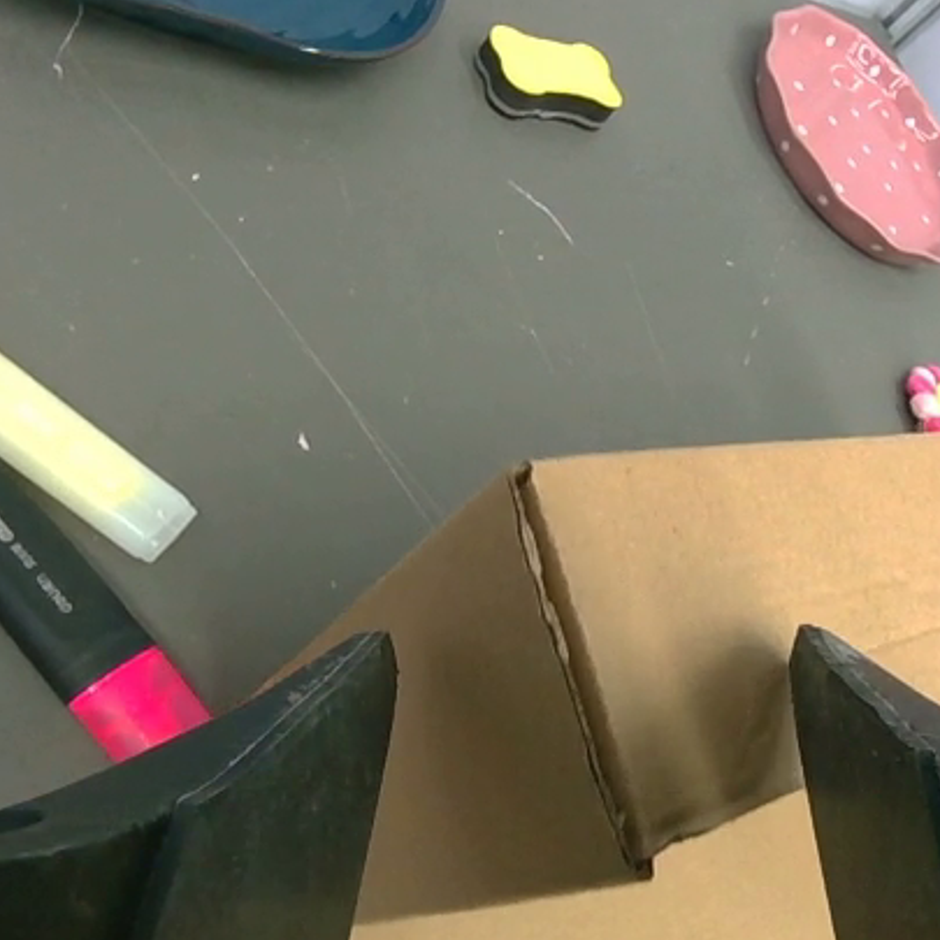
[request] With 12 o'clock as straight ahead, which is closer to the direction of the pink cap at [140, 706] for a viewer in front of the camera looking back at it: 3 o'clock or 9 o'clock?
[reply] 3 o'clock
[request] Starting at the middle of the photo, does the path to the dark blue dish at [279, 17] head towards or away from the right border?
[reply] away from
